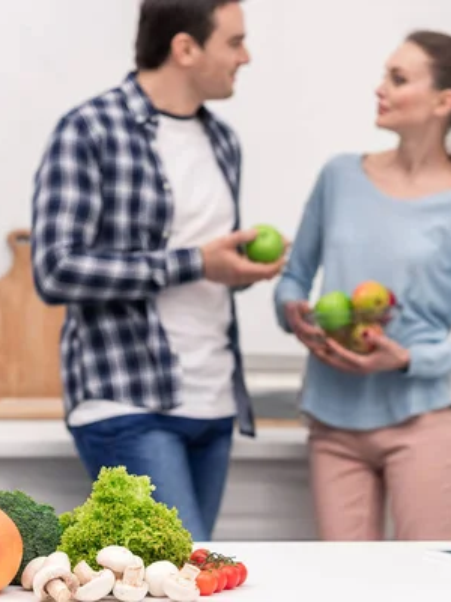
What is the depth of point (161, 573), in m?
2.975
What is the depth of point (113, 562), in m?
2.957
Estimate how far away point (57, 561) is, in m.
2.960
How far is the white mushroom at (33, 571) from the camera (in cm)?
300.2
